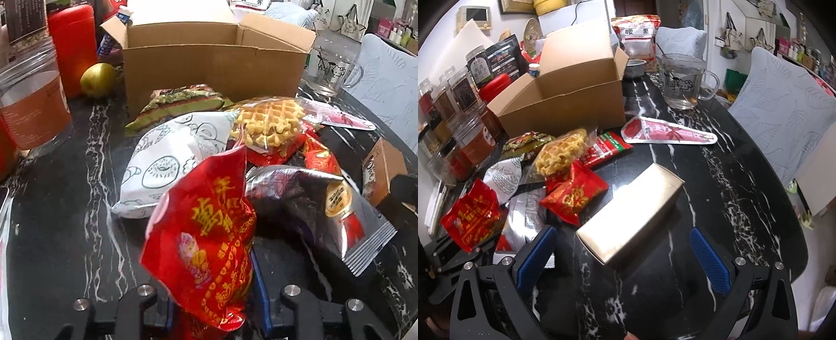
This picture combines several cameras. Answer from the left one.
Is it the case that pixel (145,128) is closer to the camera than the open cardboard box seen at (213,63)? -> yes
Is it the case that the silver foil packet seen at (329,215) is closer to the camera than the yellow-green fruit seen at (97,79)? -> yes
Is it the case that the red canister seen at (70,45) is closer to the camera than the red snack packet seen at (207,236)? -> no
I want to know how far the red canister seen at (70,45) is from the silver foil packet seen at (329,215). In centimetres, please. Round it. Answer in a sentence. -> Between the red canister seen at (70,45) and the silver foil packet seen at (329,215), the distance is 36 cm.
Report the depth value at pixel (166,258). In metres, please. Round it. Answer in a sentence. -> Measured from the camera, pixel (166,258) is 0.06 m away.
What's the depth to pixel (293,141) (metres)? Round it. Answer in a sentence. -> In this image, the depth of pixel (293,141) is roughly 0.20 m.
